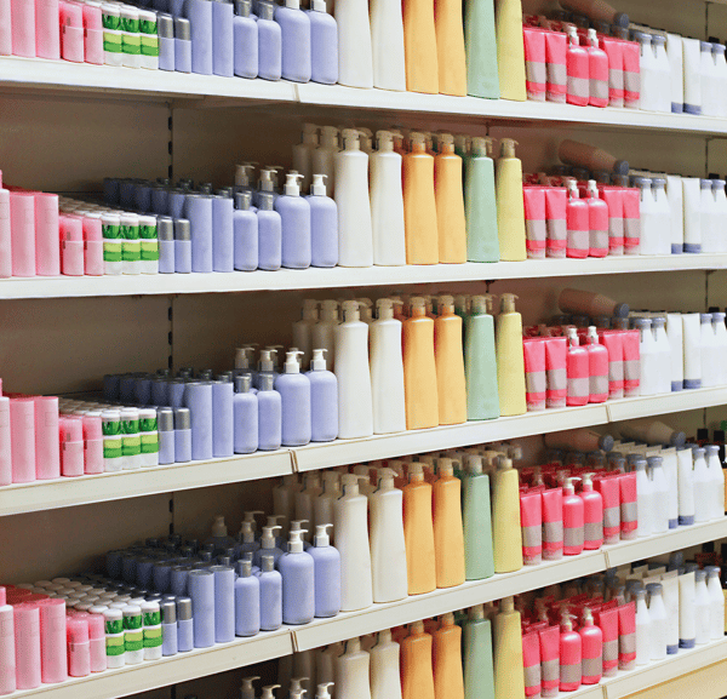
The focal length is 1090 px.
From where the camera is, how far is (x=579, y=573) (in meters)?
3.19

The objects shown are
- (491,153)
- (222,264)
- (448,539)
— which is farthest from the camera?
(491,153)

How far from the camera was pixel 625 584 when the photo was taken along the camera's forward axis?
11.5ft

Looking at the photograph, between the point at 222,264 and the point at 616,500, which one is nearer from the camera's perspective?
the point at 222,264

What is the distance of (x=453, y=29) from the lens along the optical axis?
9.18 feet

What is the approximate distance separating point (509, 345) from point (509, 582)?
25.6 inches

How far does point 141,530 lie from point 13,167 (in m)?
0.96

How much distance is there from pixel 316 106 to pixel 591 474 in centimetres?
141

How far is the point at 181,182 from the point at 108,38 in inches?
18.5

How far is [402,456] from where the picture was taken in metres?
2.98

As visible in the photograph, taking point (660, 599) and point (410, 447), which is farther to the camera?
point (660, 599)

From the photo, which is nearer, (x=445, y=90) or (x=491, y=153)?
(x=445, y=90)

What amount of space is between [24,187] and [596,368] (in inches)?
67.2

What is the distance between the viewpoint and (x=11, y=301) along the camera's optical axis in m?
2.53

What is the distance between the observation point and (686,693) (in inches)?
141

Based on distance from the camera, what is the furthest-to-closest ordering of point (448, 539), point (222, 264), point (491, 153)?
point (491, 153) → point (448, 539) → point (222, 264)

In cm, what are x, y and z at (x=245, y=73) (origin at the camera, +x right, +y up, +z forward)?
(-26, 61, 242)

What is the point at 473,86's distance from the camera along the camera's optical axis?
114 inches

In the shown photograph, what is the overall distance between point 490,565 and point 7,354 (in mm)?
1366

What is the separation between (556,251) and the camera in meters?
3.16

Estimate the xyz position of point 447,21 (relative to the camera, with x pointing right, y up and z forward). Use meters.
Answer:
(0.21, 0.83, 2.78)

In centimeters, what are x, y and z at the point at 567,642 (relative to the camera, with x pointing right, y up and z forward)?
(59, -85, 315)

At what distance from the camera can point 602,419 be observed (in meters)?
3.27
